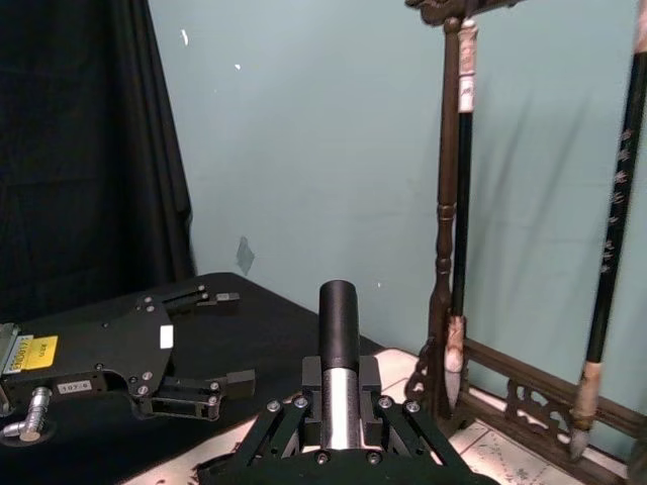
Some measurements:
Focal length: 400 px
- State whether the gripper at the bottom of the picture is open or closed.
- Closed around an object
- The point seen at (340,325) or the point at (354,471): which one is farther away from the camera?
- The point seen at (340,325)
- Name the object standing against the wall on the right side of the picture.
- It is a dark brown carved wooden rack holding long black poles with pointed ends.
- Of the point at (560,254) and the point at (455,72), which lies nearer to the camera?
- The point at (455,72)
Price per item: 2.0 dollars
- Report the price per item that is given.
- The price per item is 2.0 dollars.
- Identify the one closer to the camera: the point at (282,415) or the point at (270,184).
- The point at (282,415)
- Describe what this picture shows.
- A gripper holds a black and silver cylindrical object in front of a black-covered table with another robotic gripper on it, beside a wooden rack of long pointed poles against a pale blue wall.
- How far from the camera would you say the point at (149,76) is?
- 78.7 cm
